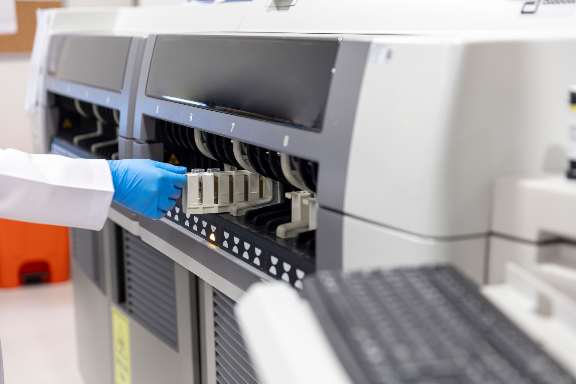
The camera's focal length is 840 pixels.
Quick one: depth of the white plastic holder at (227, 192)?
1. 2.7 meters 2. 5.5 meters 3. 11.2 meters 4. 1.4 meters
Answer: 4
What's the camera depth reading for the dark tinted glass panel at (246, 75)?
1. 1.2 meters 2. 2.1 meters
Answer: 1
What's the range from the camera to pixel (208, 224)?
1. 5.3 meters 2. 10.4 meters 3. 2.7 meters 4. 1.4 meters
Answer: 4
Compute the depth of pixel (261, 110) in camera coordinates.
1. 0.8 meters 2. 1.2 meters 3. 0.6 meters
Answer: 2
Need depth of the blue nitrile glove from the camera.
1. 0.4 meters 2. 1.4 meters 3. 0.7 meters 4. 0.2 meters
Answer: 2
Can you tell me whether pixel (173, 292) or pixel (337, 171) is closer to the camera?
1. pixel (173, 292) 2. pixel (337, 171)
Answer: 2
